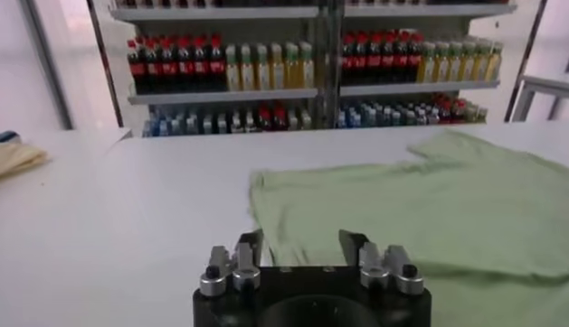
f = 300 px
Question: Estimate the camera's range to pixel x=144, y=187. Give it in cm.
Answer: Close to 47.5 centimeters.

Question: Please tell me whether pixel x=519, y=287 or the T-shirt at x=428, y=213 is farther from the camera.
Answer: That would be the T-shirt at x=428, y=213.

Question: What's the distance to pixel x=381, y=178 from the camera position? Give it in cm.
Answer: Estimated at 49.9 centimeters.

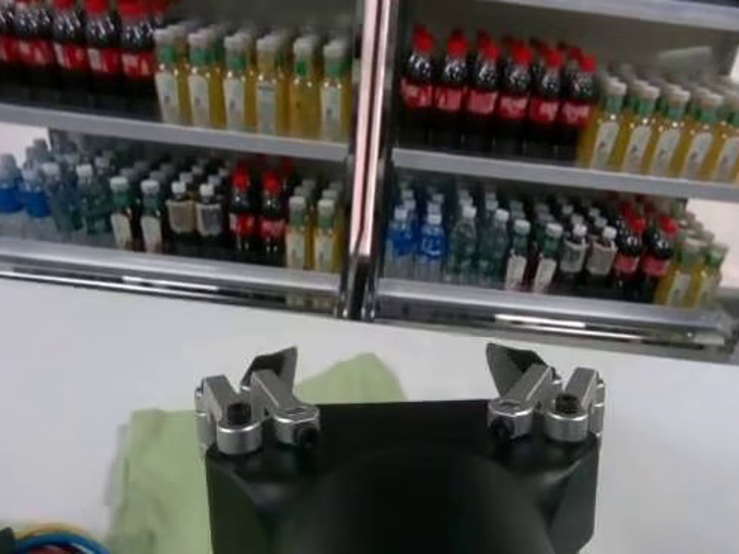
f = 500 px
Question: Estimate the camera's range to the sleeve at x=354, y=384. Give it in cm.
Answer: Close to 33.8 centimeters.

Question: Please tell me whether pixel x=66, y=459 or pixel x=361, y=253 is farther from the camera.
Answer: That would be pixel x=361, y=253.

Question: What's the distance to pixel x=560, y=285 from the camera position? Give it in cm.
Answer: Estimated at 124.1 centimeters.

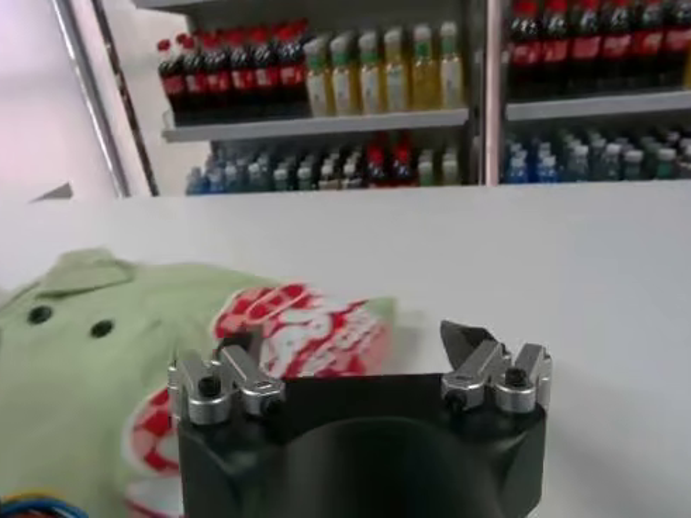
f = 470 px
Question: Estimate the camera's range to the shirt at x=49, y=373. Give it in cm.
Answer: Close to 29.4 centimeters.

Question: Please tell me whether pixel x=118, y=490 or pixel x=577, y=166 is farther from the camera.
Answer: That would be pixel x=577, y=166.

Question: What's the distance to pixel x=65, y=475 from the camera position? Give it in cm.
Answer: Estimated at 22.3 centimeters.

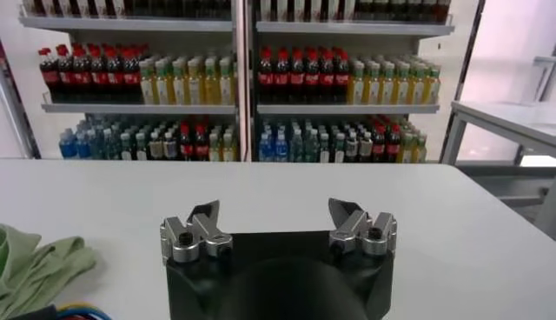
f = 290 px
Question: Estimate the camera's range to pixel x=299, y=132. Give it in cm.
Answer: Close to 141.5 centimeters.

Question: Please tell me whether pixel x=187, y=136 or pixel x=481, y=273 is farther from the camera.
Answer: That would be pixel x=187, y=136.

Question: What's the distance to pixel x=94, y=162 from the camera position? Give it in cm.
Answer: Estimated at 58.3 centimeters.

